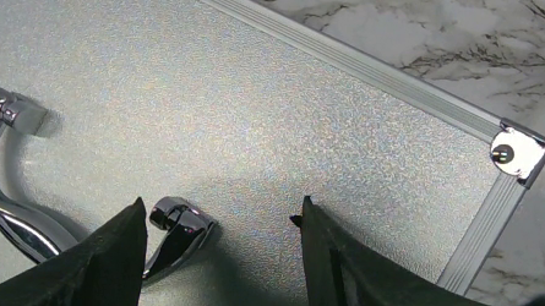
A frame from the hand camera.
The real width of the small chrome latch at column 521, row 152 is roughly 15 mm.
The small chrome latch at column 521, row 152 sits 139 mm from the camera.
